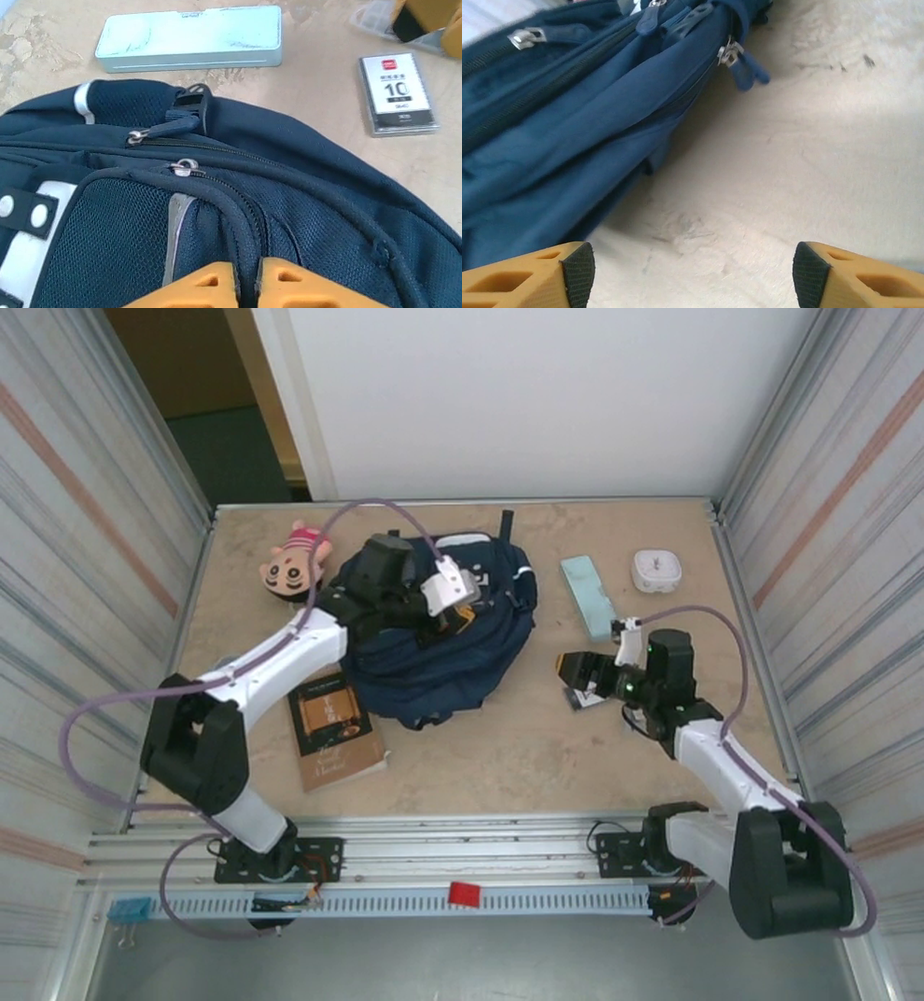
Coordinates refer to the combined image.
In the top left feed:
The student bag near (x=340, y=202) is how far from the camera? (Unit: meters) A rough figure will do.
0.12 meters
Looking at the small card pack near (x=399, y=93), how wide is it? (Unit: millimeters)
54 millimeters
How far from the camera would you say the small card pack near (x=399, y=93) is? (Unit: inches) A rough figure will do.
13 inches
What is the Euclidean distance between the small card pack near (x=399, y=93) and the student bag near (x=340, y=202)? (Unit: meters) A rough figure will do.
0.24 meters
